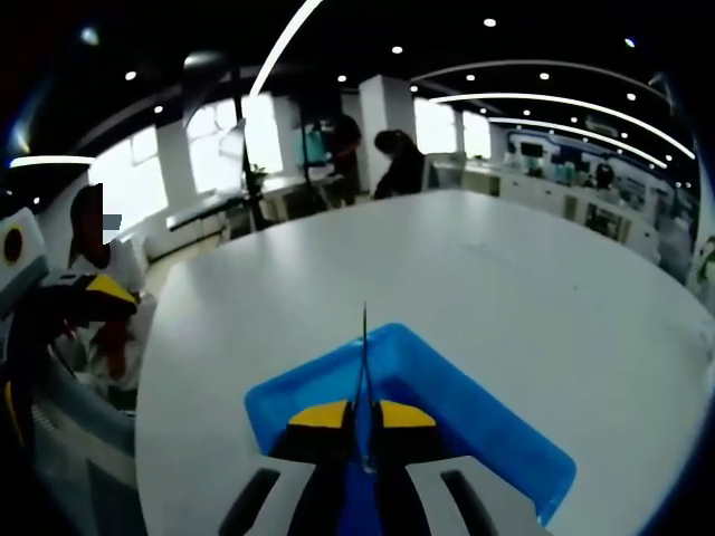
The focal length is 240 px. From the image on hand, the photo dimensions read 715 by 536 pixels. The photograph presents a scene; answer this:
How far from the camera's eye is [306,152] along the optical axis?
1518 millimetres

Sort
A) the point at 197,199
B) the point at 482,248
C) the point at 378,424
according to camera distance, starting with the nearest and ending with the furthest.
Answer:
1. the point at 378,424
2. the point at 482,248
3. the point at 197,199

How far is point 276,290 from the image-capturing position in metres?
0.338

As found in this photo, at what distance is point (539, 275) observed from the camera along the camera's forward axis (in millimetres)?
312

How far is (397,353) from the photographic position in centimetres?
17.8

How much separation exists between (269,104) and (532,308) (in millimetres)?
4266

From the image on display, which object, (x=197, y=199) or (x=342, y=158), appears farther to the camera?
(x=197, y=199)

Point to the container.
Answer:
(458, 420)

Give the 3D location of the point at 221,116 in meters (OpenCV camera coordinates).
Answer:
(-2.130, -2.608, 2.465)

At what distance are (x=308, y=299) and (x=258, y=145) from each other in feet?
12.700

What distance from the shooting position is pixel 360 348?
165mm

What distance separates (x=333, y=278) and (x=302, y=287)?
0.161ft

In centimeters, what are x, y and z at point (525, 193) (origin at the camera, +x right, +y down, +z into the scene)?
(164.9, -92.3, 180.7)

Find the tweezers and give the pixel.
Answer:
[364,348]

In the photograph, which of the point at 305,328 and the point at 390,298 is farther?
the point at 390,298

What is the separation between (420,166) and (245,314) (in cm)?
157.3

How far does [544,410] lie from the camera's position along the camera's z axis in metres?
0.134

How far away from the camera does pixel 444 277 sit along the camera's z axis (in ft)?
1.085

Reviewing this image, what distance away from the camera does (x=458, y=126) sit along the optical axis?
4.098 metres
